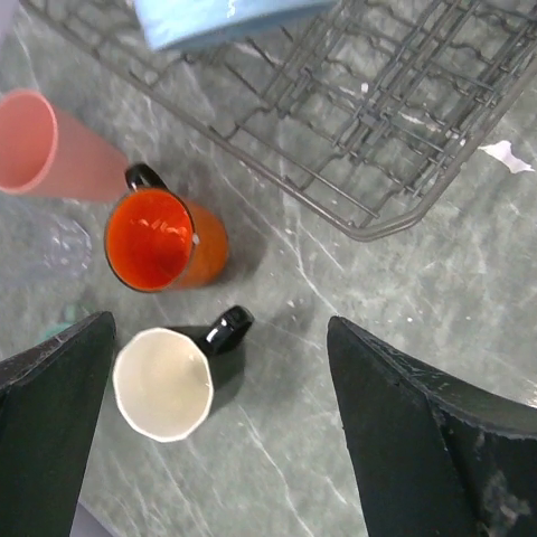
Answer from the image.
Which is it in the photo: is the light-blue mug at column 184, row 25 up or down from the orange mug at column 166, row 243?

up

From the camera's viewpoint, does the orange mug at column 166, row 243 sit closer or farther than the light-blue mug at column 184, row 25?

farther

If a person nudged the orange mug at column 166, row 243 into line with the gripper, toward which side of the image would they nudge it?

right

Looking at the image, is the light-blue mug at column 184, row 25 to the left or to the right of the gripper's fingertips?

left

